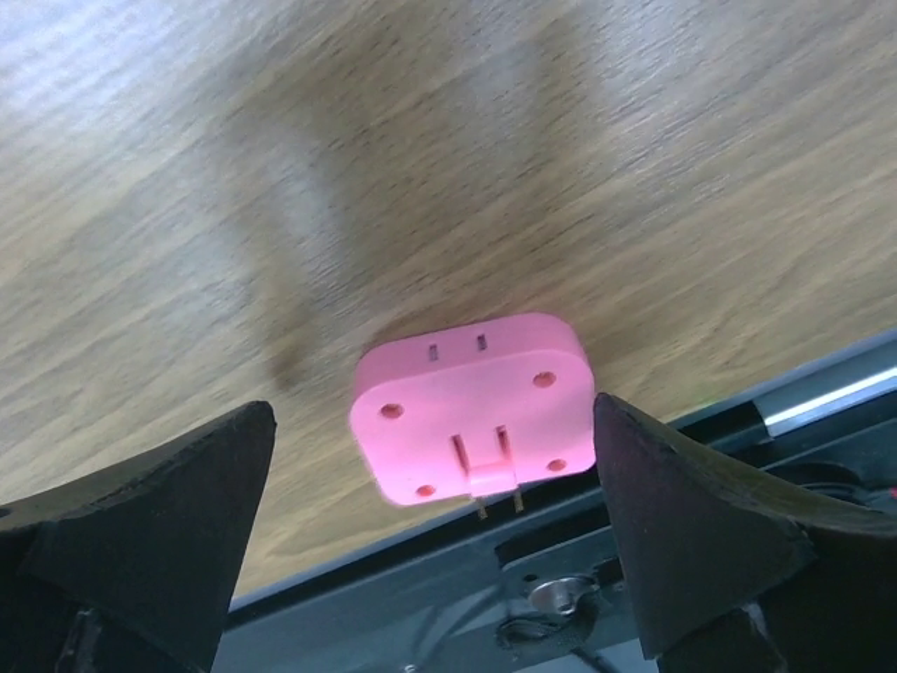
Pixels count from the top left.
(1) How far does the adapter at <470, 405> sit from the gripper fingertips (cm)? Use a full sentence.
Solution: Measured at the fingertips, my distance to the adapter at <470, 405> is 1.2 centimeters.
